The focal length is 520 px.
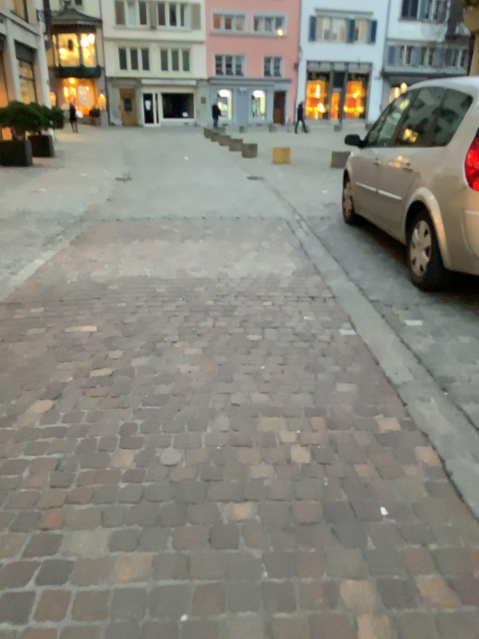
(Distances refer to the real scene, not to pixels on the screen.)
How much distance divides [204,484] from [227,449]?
0.77 feet

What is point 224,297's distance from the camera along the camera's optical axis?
12.9 feet

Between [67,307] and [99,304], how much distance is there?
236mm

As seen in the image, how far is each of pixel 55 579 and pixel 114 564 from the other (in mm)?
175

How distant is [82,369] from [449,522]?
1.95m

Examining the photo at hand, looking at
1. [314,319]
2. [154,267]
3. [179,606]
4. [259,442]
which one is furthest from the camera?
[154,267]

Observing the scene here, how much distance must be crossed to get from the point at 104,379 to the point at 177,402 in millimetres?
470

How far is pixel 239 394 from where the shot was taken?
2.60m

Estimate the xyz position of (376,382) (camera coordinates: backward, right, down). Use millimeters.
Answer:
(-2773, 731, 367)

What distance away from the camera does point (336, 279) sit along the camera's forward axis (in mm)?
4383

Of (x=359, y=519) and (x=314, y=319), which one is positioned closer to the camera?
(x=359, y=519)

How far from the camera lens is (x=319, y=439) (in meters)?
2.25

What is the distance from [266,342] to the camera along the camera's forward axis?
319 cm

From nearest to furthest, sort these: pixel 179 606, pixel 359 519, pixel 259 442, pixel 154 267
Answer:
pixel 179 606, pixel 359 519, pixel 259 442, pixel 154 267

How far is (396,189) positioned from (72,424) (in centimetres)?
338

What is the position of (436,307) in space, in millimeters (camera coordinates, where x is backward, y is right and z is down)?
(-3773, 1426, -39)

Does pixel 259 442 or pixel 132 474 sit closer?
pixel 132 474

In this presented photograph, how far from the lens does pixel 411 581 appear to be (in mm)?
1565

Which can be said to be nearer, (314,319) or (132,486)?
(132,486)

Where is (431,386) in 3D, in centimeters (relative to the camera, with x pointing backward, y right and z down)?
(-273, 101, 39)

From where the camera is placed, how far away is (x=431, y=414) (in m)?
2.48

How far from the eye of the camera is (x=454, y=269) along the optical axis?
376 cm

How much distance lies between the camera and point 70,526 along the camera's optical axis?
69.3 inches
